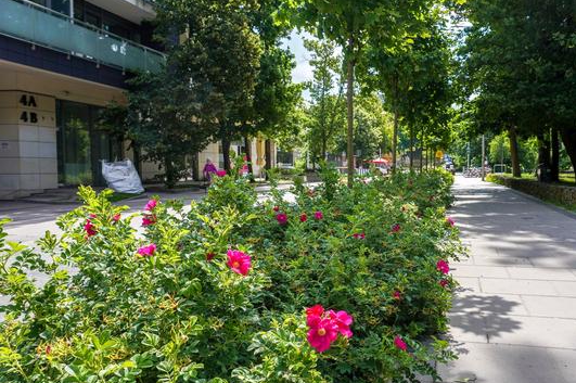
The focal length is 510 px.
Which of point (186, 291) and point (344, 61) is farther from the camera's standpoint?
point (344, 61)

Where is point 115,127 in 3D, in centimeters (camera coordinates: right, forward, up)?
(-751, 2242, 279)

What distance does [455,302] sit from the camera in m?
5.26

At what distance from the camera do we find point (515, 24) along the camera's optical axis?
17.7m

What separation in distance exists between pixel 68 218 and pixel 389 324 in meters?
2.41

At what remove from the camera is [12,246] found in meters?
2.11

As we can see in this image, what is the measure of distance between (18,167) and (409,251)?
741 inches

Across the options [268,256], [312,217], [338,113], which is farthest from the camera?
[338,113]

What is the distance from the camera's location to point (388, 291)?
328cm

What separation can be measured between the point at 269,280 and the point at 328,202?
299 centimetres

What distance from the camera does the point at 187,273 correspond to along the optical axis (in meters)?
2.31

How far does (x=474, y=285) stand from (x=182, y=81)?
1852cm

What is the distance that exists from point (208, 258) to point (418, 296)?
6.48ft

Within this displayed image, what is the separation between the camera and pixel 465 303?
5.20 metres

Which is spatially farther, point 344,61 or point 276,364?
point 344,61

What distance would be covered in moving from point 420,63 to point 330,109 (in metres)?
32.1

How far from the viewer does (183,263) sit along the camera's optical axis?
231cm

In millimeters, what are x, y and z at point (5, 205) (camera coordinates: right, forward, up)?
(-9277, 17020, -471)

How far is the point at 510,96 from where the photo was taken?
718 inches

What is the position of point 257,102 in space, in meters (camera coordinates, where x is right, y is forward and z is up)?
(-1.68, 28.30, 4.94)

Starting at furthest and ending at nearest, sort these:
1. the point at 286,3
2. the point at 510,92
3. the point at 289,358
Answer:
the point at 510,92 → the point at 286,3 → the point at 289,358

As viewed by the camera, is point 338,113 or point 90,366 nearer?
point 90,366

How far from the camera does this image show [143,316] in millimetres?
2134
